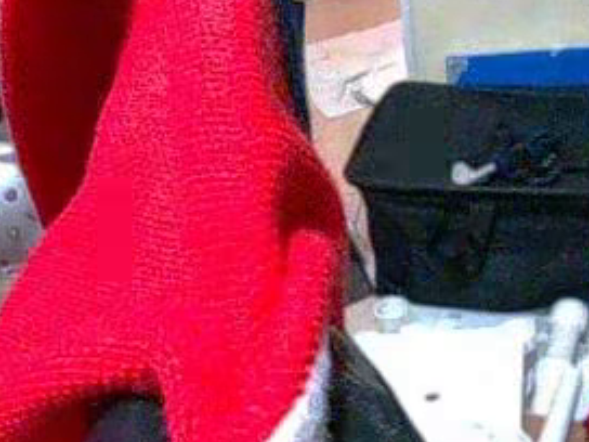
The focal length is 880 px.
I need the depth offset of the spot at <11, 128> relative to the spot at <310, 293>, please. [cm] Return JSON.

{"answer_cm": 6.6}

I need the depth offset of the spot at <535, 150> relative to the spot at <150, 323>, please. [cm] Return JSON.

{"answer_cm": 115.1}

I need the depth offset of the spot at <9, 213> relative to the spot at <217, 209>, please. [cm] Return JSON.

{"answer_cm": 24.9}

At what distance from the camera does the spot at <496, 341> appear? [cm] Return JSON.

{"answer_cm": 111.6}

Distance, the spot at <310, 293> to the spot at <150, 323>? [cm] Return JSON.

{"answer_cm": 1.3}

